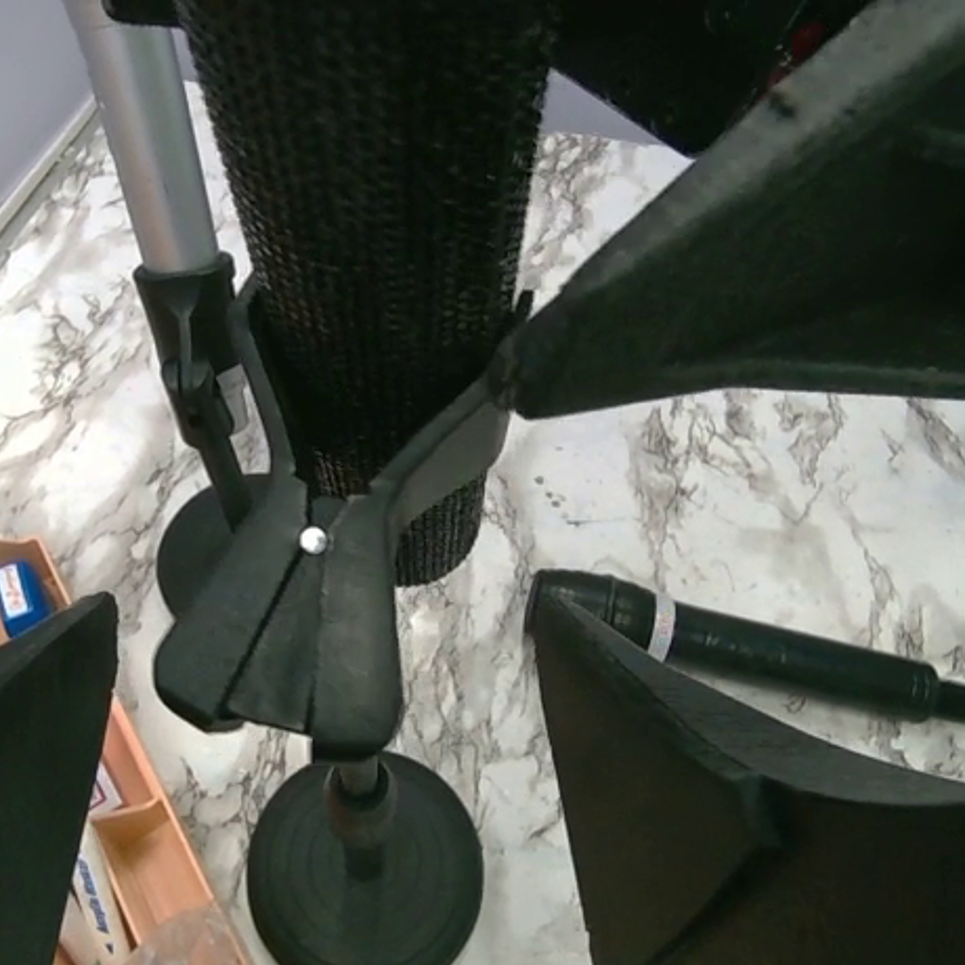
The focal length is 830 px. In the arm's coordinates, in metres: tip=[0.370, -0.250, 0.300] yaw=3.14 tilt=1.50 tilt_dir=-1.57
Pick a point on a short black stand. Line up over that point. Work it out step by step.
Short black stand: at (368, 875)
Going straight down, the gripper lands at: (326, 617)
Error right in the image ≈ -0.003 m
Error up in the image ≈ 0.009 m, ignoring height (the point only appears below the landing spot because of the viewpoint)
Image right, in the arm's axes = (cos(yaw), sin(yaw)) = (cos(3.14), sin(3.14)) = (-1.000, 0.002)
Image up, in the arm's axes = (-sin(yaw), cos(yaw)) = (-0.002, -1.000)
Move = error right * image right + error up * image up = -0.003 * (-1.000, 0.002) + 0.009 * (-0.002, -1.000) = (0.003, -0.009) m
Target = tip + move = (0.370, -0.250) + (0.003, -0.009) = (0.373, -0.259) m
Length of the move = sqrt(0.003^2 + (-0.009)^2) = 0.009 m
Lined up already (within 0.02 m)? 0.009 < 0.02, so yes
